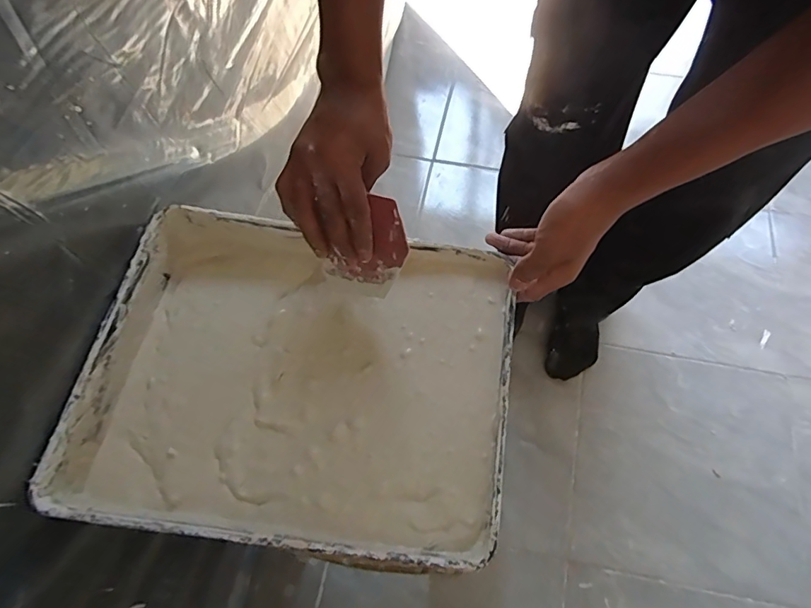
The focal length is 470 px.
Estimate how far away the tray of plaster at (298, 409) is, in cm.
41.9
